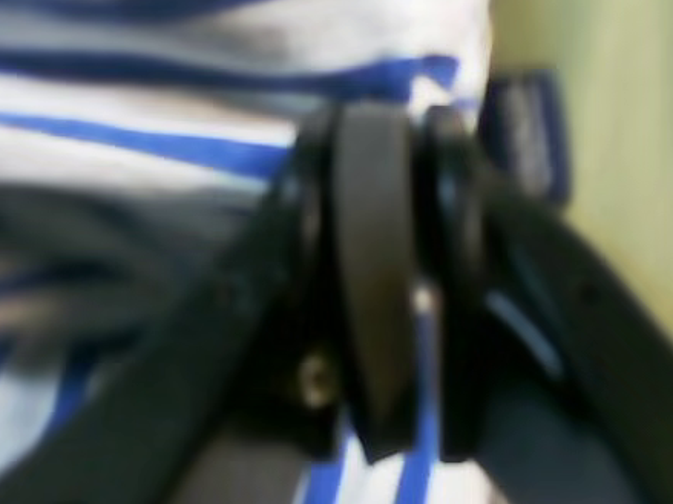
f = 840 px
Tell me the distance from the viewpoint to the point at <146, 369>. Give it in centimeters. Approximately 7.6cm.
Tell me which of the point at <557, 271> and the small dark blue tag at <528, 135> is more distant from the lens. The small dark blue tag at <528, 135> is deeper.
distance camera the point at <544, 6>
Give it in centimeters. It's 17.9cm away.
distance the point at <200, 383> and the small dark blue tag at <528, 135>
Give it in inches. Approximately 4.5in.
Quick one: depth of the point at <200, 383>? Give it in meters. Estimated at 0.073m.
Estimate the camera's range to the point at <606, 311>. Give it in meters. The point at <606, 311> sits about 0.079m away.
